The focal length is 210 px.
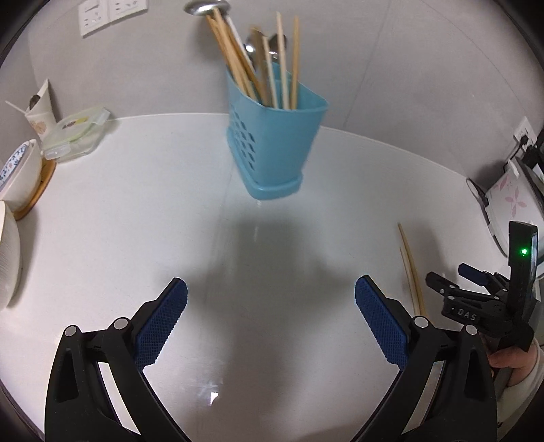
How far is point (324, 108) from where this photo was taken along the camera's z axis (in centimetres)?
17.4

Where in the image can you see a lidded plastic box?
(78, 131)

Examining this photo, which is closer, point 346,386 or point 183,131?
point 346,386

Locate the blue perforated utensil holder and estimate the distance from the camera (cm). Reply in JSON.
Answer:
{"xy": [272, 143], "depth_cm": 19.7}

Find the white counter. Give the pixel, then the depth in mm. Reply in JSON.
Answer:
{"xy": [136, 221], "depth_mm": 236}

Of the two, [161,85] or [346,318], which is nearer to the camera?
[346,318]

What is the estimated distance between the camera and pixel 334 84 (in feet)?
0.982

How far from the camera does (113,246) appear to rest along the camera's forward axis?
8.39 inches

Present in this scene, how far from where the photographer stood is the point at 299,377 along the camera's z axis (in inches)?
6.73

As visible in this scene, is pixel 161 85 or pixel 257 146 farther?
pixel 161 85

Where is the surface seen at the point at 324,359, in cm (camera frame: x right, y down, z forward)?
(5.9, 14.5, 18.3)

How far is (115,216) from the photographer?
9.23 inches

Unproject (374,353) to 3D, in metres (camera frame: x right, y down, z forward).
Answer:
(0.122, 0.153, 0.187)

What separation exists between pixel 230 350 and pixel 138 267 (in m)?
0.141

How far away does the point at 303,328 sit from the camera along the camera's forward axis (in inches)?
7.83

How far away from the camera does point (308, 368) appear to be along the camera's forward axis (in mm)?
177

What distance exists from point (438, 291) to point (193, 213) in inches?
12.21

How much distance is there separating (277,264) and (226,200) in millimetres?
107

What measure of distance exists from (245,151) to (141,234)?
167mm

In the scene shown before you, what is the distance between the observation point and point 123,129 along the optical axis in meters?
0.329

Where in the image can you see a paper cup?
(39, 112)
